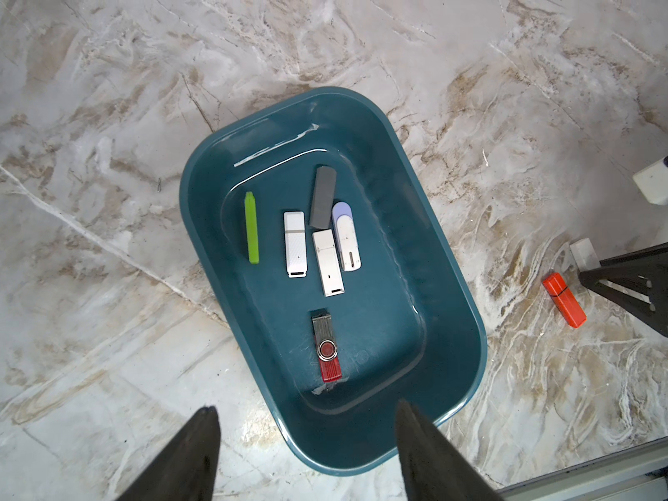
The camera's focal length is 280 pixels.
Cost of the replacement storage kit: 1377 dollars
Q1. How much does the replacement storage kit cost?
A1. The replacement storage kit costs 1377 dollars.

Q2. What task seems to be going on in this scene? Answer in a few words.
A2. Sorting USB drives into a bin

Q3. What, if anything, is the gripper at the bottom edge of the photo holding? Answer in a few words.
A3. Nothing

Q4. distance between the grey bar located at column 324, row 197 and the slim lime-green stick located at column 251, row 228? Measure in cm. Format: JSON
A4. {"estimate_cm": 7.2}

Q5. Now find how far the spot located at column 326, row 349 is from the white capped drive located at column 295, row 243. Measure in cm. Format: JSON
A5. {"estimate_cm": 9.2}

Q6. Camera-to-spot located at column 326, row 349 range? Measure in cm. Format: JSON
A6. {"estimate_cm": 24.6}

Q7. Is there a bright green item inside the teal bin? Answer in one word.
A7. Yes

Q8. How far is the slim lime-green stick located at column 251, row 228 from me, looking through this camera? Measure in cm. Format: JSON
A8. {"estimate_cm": 23.2}

